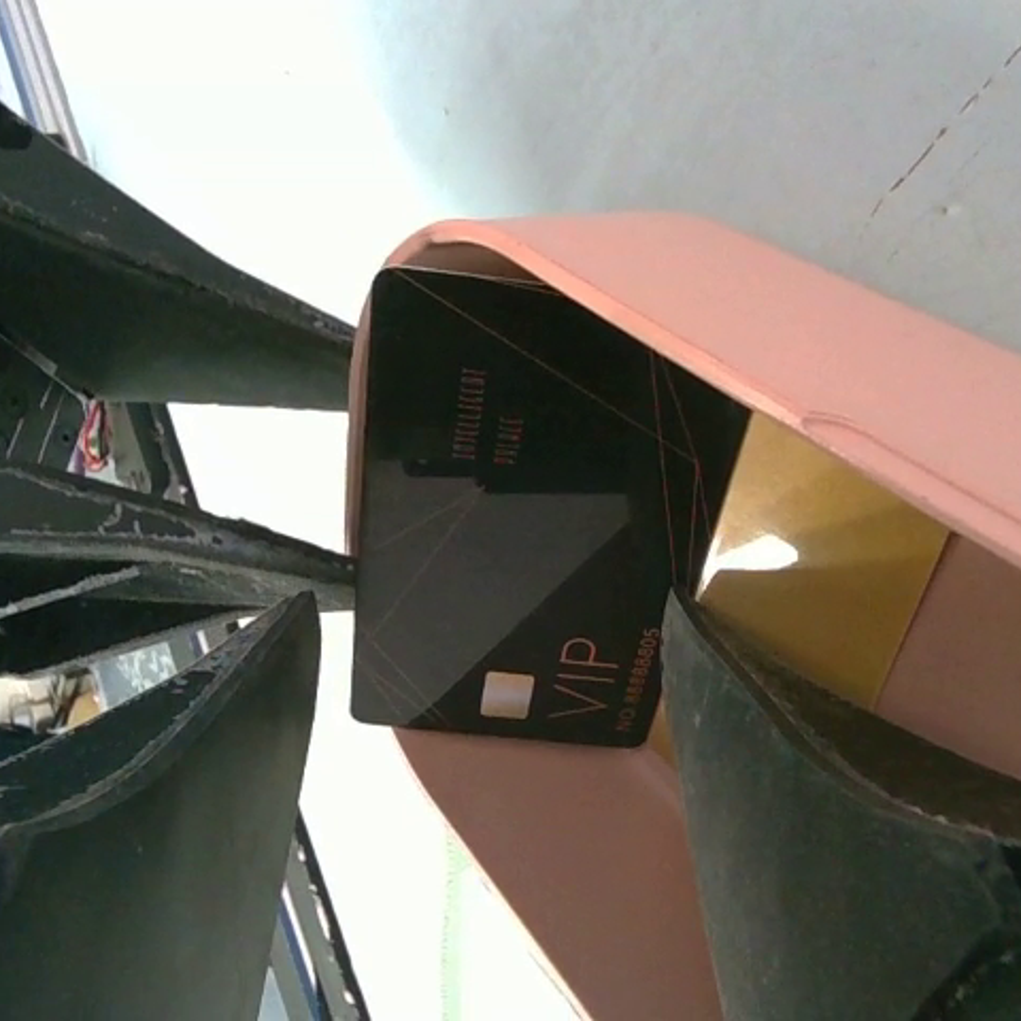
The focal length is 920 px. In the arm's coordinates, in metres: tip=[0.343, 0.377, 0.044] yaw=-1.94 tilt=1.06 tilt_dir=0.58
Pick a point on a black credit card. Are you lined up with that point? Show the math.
Black credit card: pixel (505, 513)
Spot straight below the gripper: (489, 614)
Offset right in the image ≈ 0.005 m
Offset up in the image ≈ 0.020 m
Image right, in the arm's axes = (cos(yaw), sin(yaw)) = (cos(-1.94), sin(-1.94)) = (-0.361, -0.933)
Image up, in the arm's axes = (-sin(yaw), cos(yaw)) = (0.933, -0.361)
Move = offset right * image right + offset up * image up = 0.005 * (-0.361, -0.933) + 0.020 * (0.933, -0.361) = (0.017, -0.012) m
Target = tip + move = (0.343, 0.377) + (0.017, -0.012) = (0.360, 0.365) m
Length of the move = sqrt(0.017^2 + (-0.012)^2) = 0.021 m
Lined up (within 0.02 m)? 0.021 >= 0.02, so no
